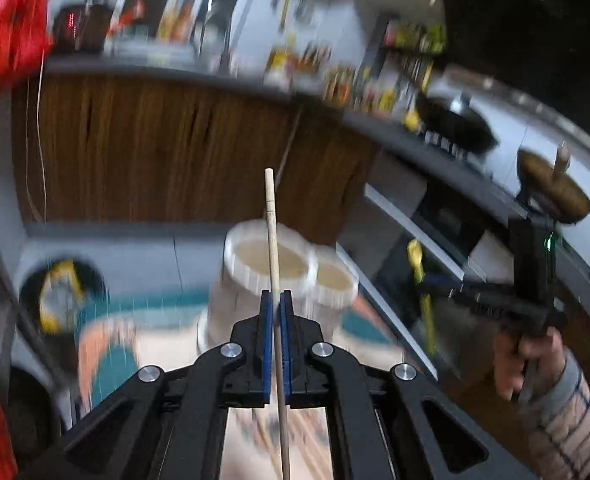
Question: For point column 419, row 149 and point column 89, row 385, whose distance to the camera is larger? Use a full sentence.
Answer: Between point column 419, row 149 and point column 89, row 385, the object deeper in the scene is point column 419, row 149.

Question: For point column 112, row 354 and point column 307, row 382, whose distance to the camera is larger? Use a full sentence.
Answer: Between point column 112, row 354 and point column 307, row 382, the object deeper in the scene is point column 112, row 354.

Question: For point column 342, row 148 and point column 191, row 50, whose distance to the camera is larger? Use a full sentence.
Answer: Between point column 342, row 148 and point column 191, row 50, the object deeper in the scene is point column 191, row 50.

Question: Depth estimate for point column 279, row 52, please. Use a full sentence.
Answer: In camera coordinates, point column 279, row 52 has a depth of 1180 millimetres.

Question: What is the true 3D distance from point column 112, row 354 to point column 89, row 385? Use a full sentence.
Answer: Taking depth into account, point column 112, row 354 and point column 89, row 385 are 49 millimetres apart.

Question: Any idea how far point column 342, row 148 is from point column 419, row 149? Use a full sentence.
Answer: The distance from point column 342, row 148 to point column 419, row 149 is 321 millimetres.

